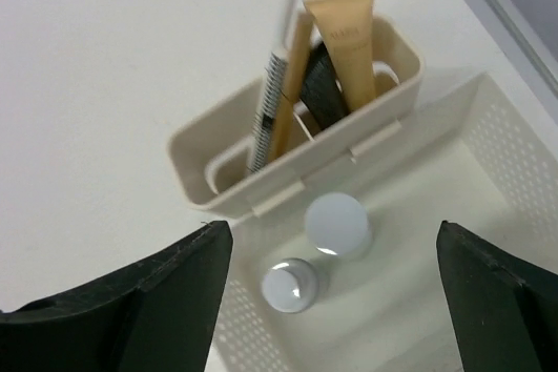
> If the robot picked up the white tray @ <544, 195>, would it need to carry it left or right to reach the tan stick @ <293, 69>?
left
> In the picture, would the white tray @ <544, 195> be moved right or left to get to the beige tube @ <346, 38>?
left
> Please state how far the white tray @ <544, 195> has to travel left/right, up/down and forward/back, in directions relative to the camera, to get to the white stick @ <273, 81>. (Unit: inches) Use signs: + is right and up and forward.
[-6.0, +2.2, -2.2]
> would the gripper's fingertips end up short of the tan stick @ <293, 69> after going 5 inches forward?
no
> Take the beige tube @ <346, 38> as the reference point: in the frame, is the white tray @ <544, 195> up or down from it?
down
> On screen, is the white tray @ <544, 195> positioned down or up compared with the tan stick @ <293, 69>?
down
